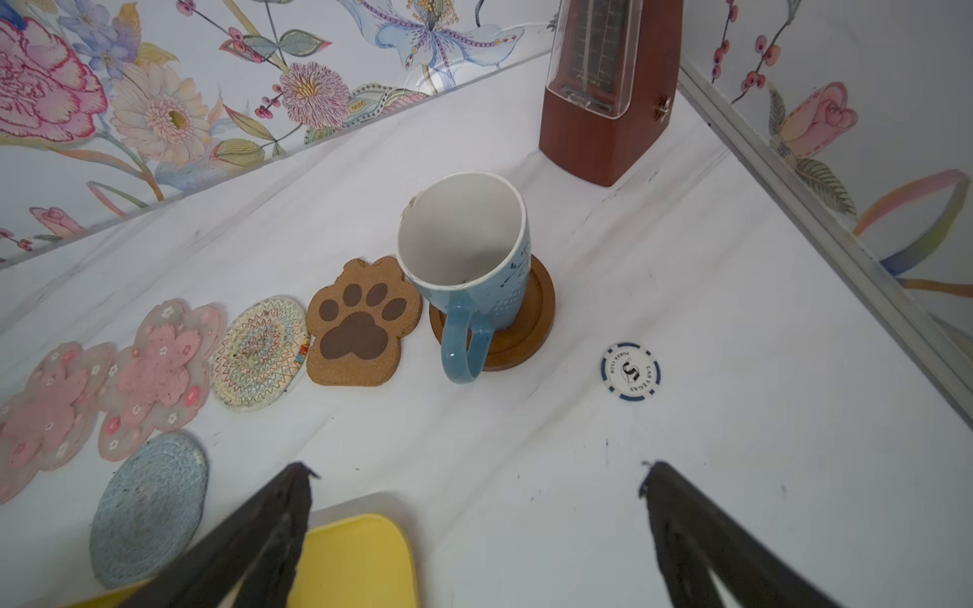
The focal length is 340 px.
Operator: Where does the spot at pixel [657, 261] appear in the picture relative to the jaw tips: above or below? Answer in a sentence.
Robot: The spot at pixel [657, 261] appears above the jaw tips in the picture.
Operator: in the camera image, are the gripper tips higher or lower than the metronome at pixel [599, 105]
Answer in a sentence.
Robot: In the camera image, the gripper tips appear lower than the metronome at pixel [599, 105].
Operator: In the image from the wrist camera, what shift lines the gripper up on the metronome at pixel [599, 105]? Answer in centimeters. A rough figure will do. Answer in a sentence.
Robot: That's 11 centimetres to the right and 9 centimetres up.
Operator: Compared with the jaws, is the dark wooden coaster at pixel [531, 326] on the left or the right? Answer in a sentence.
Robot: Pretty sure it's right.
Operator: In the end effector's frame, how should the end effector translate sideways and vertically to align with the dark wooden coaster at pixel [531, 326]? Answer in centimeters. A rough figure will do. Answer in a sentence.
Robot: The sideways and vertical offset from the gripper's axis to the dark wooden coaster at pixel [531, 326] is 5 centimetres to the right and 6 centimetres down.
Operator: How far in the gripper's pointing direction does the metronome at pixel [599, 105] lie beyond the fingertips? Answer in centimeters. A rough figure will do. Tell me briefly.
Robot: Around 25 centimetres to go.
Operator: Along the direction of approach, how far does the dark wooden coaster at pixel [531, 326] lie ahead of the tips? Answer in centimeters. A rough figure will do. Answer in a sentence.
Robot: I'd say 17 centimetres.
